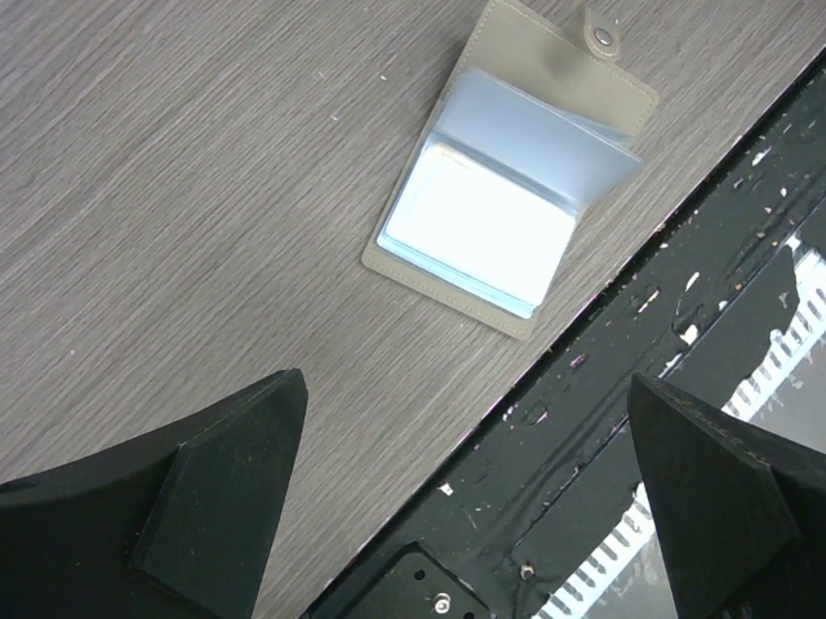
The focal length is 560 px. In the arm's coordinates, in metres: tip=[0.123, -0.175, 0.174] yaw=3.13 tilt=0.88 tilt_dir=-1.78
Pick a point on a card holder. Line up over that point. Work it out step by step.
Card holder: pixel (522, 155)
Where the gripper would land: (398, 340)
Offset right in the picture ≈ 0.062 m
Offset up in the picture ≈ 0.099 m
Picture right, in the arm's axes = (cos(yaw), sin(yaw)) = (cos(3.13), sin(3.13)) = (-1.000, 0.012)
Picture up, in the arm's axes = (-sin(yaw), cos(yaw)) = (-0.012, -1.000)
Move = offset right × picture right + offset up × picture up = 0.062 × (-1.000, 0.012) + 0.099 × (-0.012, -1.000) = (-0.063, -0.098) m
Goal = tip + move = (0.123, -0.175) + (-0.063, -0.098) = (0.060, -0.273) m
Length of the move = √((-0.063)² + (-0.098)²) = 0.117 m
Lined up already (within 0.02 m)? 0.117 ≥ 0.02, so no
